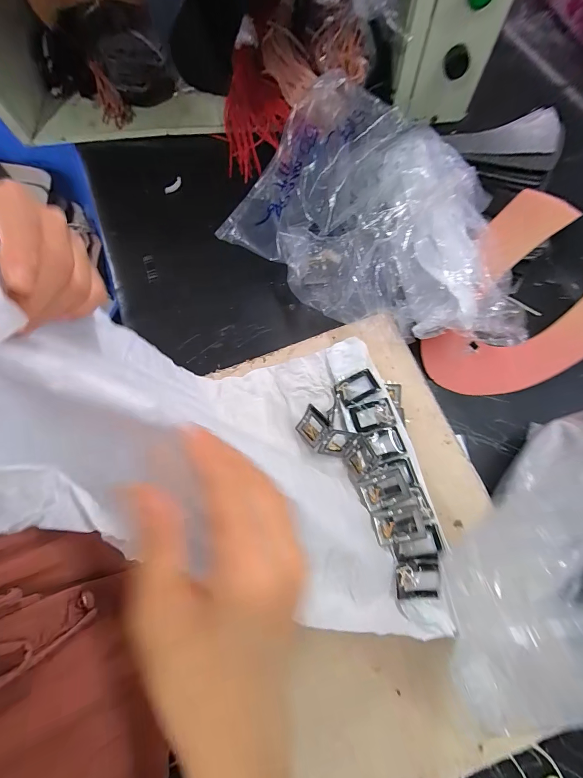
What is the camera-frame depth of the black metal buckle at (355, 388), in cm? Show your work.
Opposite edges: (335, 398), (375, 378)
Real size parallel to the image plane ≈ 4.6 cm
Size in the image = √((375 − 335)² + (398 − 378)²) = 45 px
Focal length ≈ 340 px
Distance = focal length × real size / size in the image = 340 × 4.6 / 45 = 34.8 cm
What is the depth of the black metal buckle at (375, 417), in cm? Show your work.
Opposite edges: (352, 420), (393, 411)
Real size parallel to the image plane ≈ 4.2 cm
Size in the image = √((393 − 352)² + (420 − 411)²) = 42 px
Distance = focal length × real size / size in the image = 340 × 4.2 / 42 = 34.0 cm
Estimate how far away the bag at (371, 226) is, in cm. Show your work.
Opposite edges: (262, 173), (527, 338)
Real size parallel to the image plane ≈ 36.9 cm
Size in the image = √((527 − 262)² + (338 − 173)²) = 312 px
Distance = focal length × real size / size in the image = 340 × 36.9 / 312 = 40.2 cm
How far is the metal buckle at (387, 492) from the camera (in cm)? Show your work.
Opposite edges: (361, 499), (407, 481)
Real size parallel to the image plane ≈ 4.6 cm
Size in the image = √((407 − 361)² + (499 − 481)²) = 49 px
Distance = focal length × real size / size in the image = 340 × 4.6 / 49 = 31.9 cm
